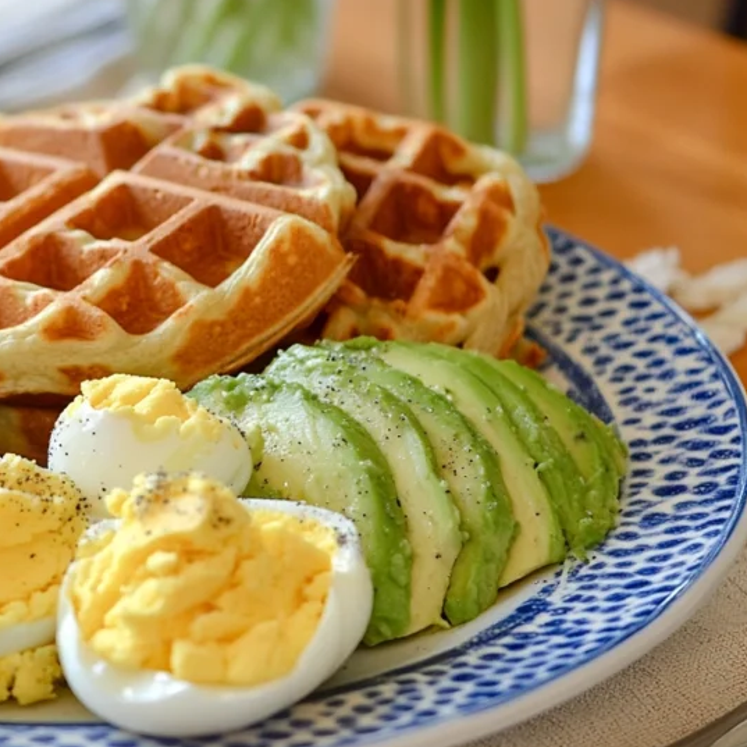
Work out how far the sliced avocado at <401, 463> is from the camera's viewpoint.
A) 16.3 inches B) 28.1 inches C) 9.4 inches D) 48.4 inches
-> A
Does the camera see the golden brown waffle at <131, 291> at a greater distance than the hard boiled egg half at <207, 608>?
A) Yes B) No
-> A
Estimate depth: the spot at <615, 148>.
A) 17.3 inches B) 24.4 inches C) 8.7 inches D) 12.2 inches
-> B
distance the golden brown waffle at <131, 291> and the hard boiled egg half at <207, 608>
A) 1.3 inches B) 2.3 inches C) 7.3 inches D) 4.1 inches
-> D
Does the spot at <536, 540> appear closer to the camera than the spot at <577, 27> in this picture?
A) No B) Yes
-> B
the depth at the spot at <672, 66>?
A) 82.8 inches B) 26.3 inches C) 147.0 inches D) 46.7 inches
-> B
